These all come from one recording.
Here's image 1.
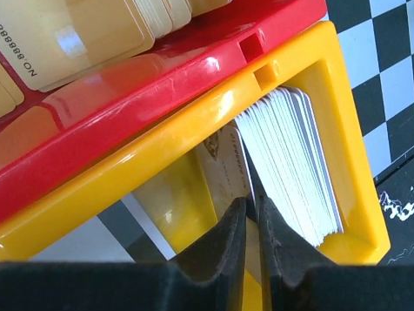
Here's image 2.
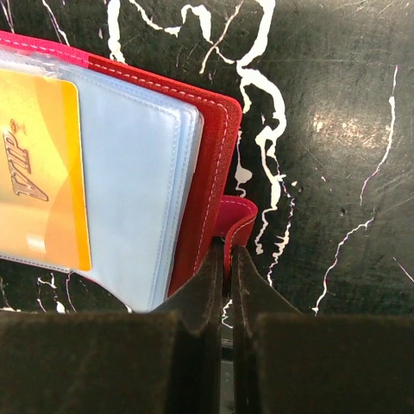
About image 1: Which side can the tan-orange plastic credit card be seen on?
Left.
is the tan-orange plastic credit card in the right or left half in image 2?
Left.
